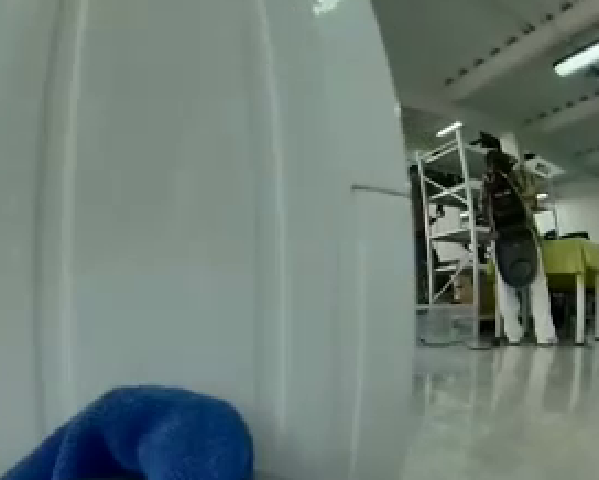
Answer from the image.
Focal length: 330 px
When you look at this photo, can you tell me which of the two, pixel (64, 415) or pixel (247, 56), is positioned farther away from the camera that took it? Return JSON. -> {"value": "pixel (247, 56)"}
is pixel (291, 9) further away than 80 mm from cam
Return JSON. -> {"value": true}
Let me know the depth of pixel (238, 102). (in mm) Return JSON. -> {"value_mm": 134}
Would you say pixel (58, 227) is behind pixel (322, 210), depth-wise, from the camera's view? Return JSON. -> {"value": false}
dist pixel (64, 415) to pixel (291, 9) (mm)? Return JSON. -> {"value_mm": 204}
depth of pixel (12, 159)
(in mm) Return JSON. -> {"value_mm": 89}
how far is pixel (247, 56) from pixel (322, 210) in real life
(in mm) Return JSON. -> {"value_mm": 74}
